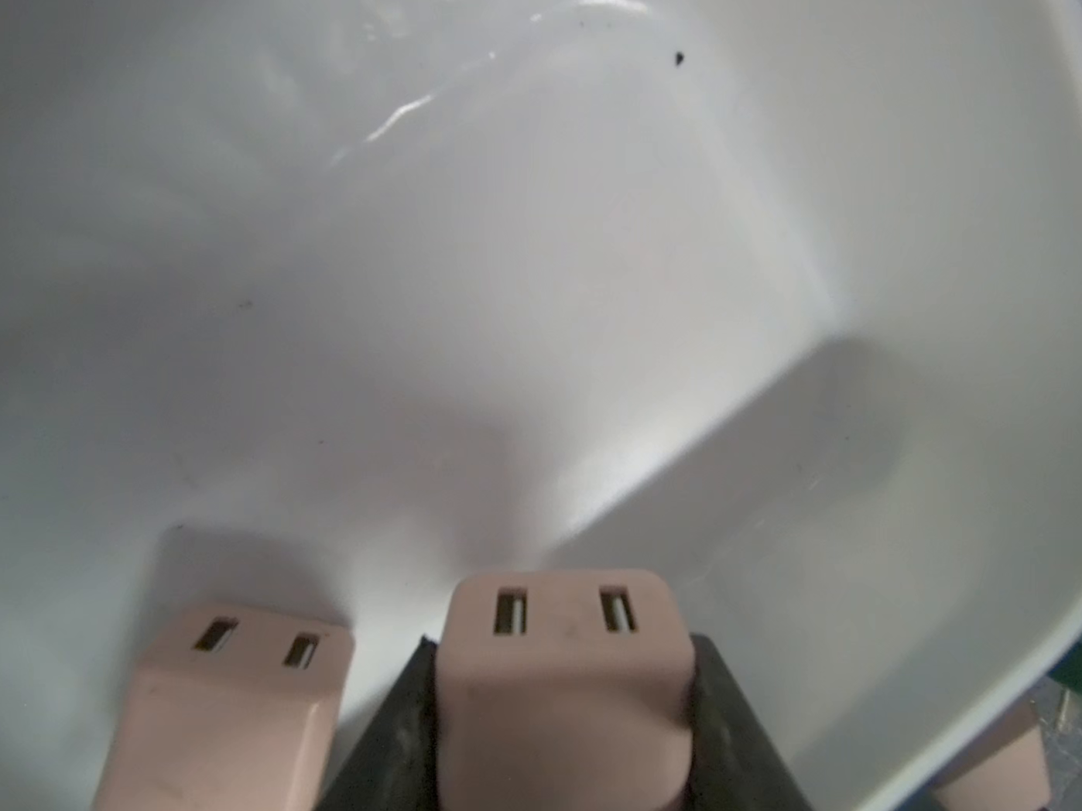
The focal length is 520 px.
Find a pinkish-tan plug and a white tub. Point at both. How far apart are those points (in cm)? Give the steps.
Pinkish-tan plug: at (566, 649), depth ≈ 7.6 cm
White tub: at (344, 275), depth ≈ 11.6 cm
Gap in the image plane ≈ 7.8 cm
Depth gap = 11.6 − 7.6 = 4.0 cm
Total distance = √(gap in the image plane² + depth gap²) = √(7.8² + 4.0²) = 8.8 cm
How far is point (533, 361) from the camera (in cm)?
12.8
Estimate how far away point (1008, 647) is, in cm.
10.6
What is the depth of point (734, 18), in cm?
12.2
